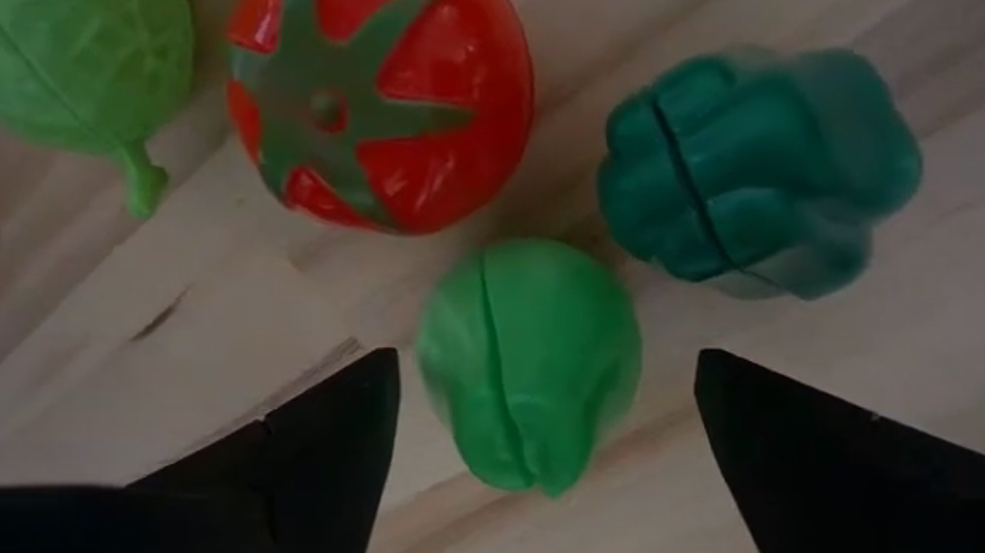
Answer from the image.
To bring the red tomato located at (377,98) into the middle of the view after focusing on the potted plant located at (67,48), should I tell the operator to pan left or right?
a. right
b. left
a
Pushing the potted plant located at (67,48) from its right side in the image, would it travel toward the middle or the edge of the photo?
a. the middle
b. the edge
b
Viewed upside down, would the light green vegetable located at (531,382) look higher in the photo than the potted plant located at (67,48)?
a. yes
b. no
a
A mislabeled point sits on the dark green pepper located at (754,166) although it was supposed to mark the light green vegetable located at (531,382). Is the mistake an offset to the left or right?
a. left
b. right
b
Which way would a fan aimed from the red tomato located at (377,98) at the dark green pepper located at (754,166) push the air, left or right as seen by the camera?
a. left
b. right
b
